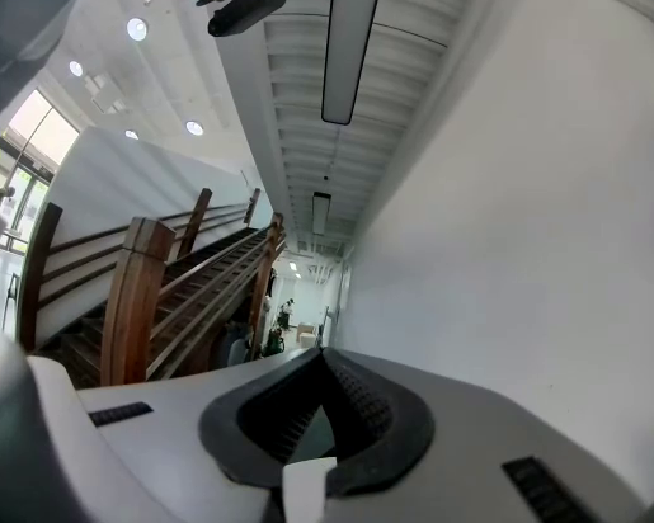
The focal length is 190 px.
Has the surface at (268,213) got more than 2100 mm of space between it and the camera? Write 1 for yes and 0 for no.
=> 1
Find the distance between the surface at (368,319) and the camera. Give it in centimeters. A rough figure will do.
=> Maybe 158 cm.
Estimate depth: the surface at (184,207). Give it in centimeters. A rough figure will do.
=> 251 cm from the camera.
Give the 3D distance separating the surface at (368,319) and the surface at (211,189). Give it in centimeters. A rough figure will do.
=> Roughly 337 cm in a straight line.
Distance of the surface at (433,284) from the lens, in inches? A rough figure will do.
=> 30 in from the camera.
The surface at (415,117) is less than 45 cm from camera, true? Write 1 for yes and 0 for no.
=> 0
